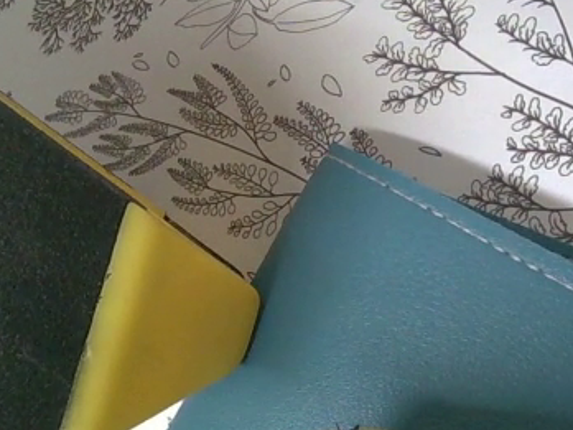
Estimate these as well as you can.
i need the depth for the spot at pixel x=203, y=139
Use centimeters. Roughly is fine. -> 16
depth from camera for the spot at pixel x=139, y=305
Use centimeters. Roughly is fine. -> 9
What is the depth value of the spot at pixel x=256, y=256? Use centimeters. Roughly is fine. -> 14
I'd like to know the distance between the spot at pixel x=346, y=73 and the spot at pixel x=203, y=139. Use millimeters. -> 39
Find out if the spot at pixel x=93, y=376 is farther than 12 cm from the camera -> no
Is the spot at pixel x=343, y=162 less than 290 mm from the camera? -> yes
